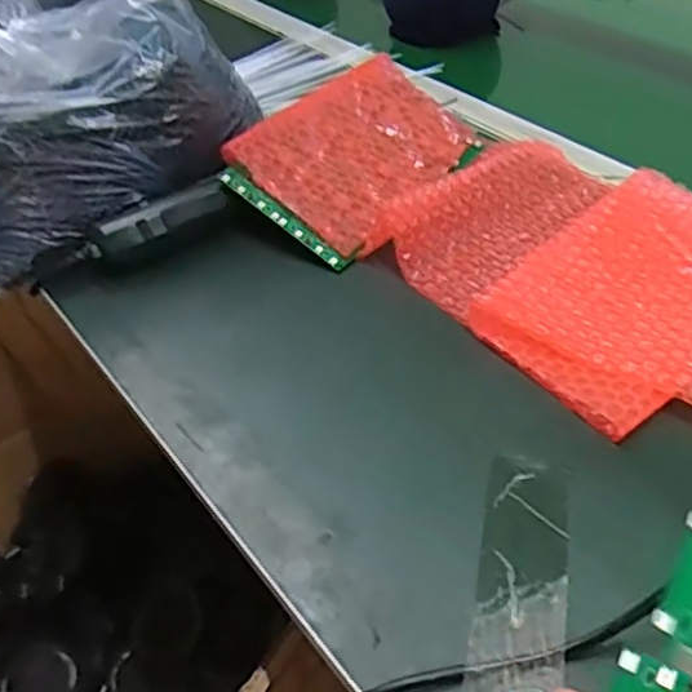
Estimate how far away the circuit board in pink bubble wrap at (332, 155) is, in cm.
63.0
